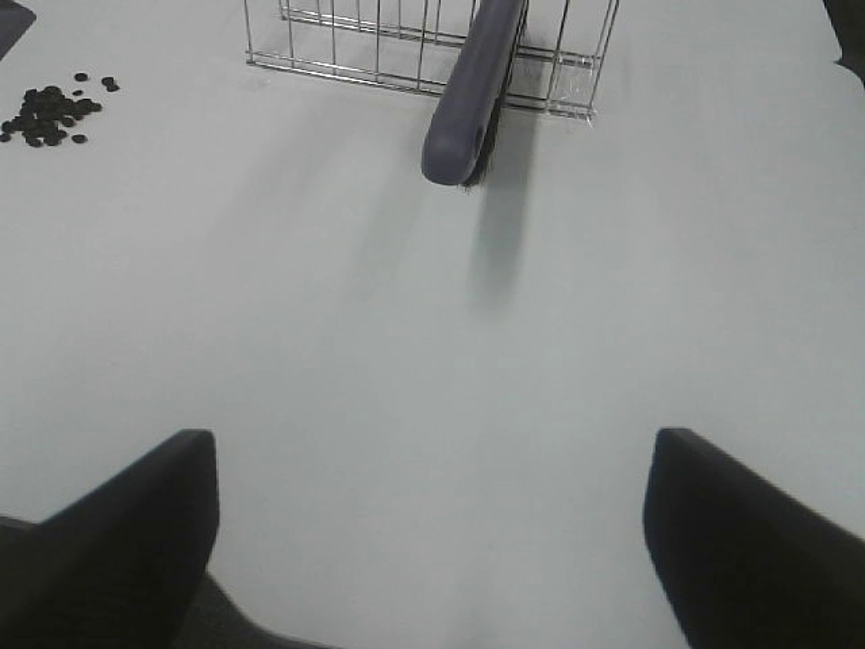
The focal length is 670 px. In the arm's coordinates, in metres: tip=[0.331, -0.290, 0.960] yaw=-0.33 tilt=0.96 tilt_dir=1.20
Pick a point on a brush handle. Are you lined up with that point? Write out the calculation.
Brush handle: at (461, 121)
Going straight down, the gripper lands: below the picture
Error right in the picture ≈ 0.027 m
Error up in the picture ≈ 0.228 m
Picture right, in the arm's axes = (cos(yaw), sin(yaw)) = (cos(-0.33), sin(-0.33)) = (0.946, -0.324)
Picture up, in the arm's axes = (-sin(yaw), cos(yaw)) = (0.324, 0.946)
Move = error right × picture right + error up × picture up = 0.027 × (0.946, -0.324) + 0.228 × (0.324, 0.946) = (0.099, 0.207) m
Target = tip + move = (0.331, -0.290) + (0.099, 0.207) = (0.430, -0.083) m
Length of the move = √(0.099² + 0.207²) = 0.229 m
Lined up (within 0.02 m)? 0.229 ≥ 0.02, so no
